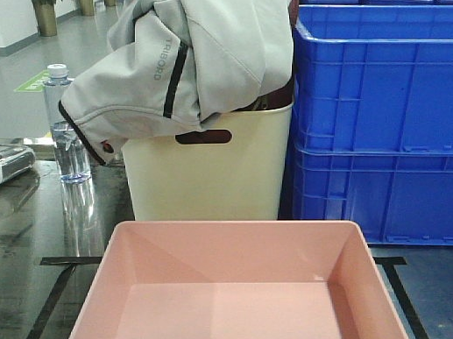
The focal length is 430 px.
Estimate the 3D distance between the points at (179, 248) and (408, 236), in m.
0.367
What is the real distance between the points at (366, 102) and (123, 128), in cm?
32.4
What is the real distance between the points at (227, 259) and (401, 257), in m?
0.281
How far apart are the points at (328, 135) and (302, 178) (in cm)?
8.5
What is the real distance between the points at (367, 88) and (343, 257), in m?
0.233
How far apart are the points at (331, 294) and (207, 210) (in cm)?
21.4
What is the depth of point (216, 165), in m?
0.614
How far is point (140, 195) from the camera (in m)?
0.639
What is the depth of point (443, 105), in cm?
59.4
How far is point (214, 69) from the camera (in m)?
0.468
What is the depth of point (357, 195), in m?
0.656
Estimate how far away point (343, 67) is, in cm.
56.6
